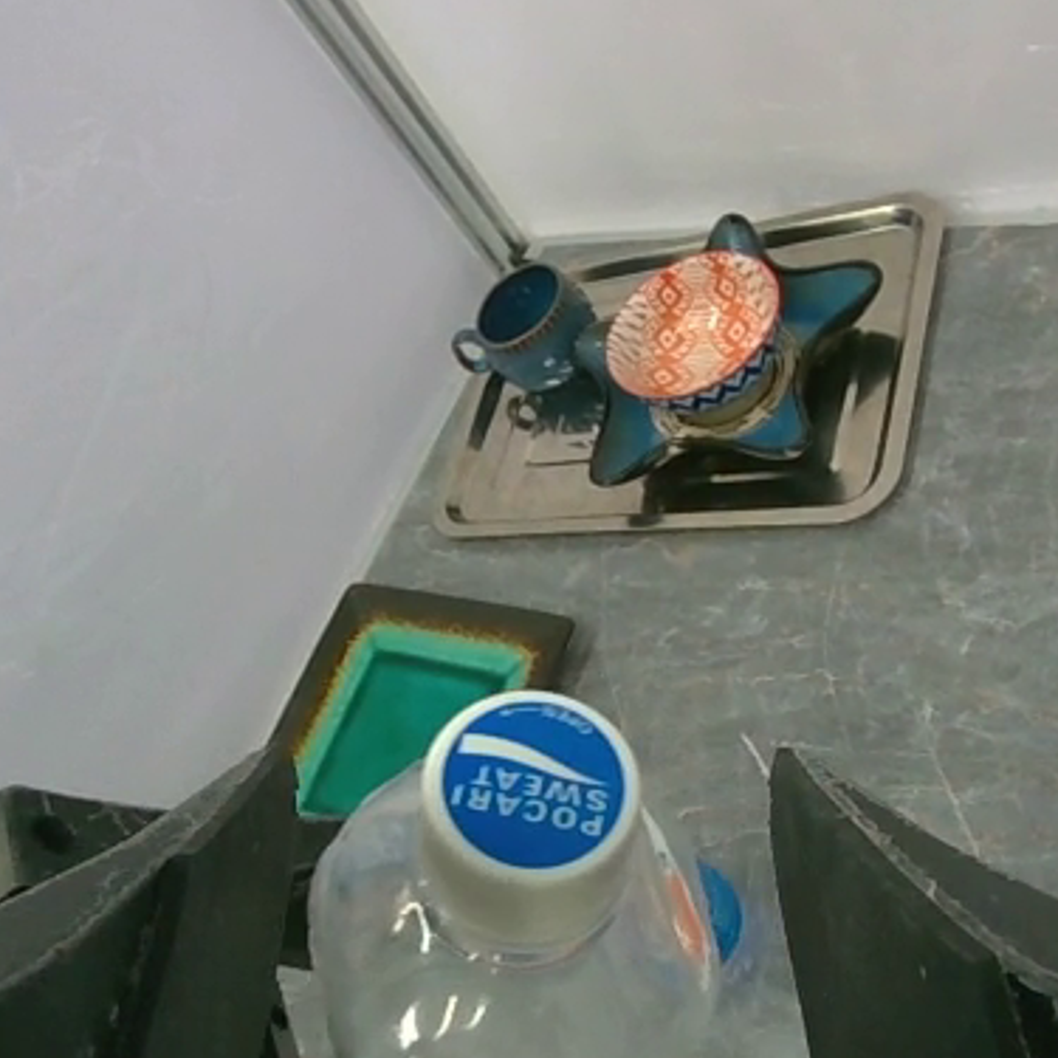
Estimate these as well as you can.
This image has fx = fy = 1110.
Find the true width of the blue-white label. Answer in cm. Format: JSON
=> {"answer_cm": 2.4}
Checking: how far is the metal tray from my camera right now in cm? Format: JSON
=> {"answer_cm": 80.8}
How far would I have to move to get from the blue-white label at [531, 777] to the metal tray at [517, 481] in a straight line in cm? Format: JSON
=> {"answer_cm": 67.2}
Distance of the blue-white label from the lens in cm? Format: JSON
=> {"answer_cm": 14.8}
